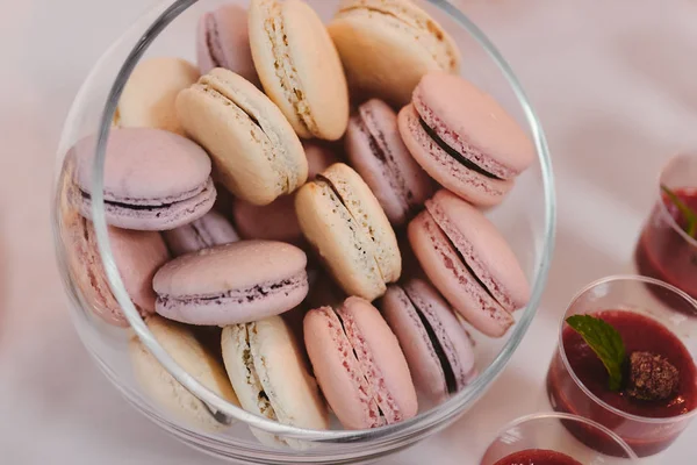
what depth is the macaron filling seen at column 235, row 294 at
a. 65 cm
b. 46 cm
c. 92 cm
d. 32 cm
Answer: d. 32 cm
I need the length of the pink macaron with cream filling seen at column 469, row 263.
a. 10 cm
b. 21 cm
c. 5 cm
d. 2 cm
Answer: c. 5 cm
What's the physical length of the macaron filling seen at column 235, row 294?
a. 4 cm
b. 8 cm
Answer: a. 4 cm
What's your best estimate of how long the macaron shell seen at column 145, row 166 is?
a. 4 cm
b. 8 cm
Answer: a. 4 cm
